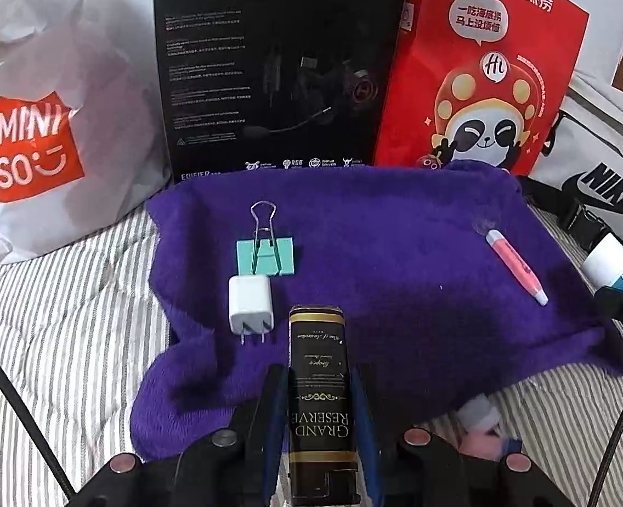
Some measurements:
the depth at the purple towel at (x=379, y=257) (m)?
0.268 meters
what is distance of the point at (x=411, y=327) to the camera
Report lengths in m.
0.224 meters
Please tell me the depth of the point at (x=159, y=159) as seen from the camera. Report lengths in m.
0.300 meters
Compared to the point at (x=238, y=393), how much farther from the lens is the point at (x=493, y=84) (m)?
0.098 meters
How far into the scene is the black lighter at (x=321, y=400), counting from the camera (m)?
0.107 meters
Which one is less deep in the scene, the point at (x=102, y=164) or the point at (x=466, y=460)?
the point at (x=466, y=460)
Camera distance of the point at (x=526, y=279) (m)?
0.254 meters
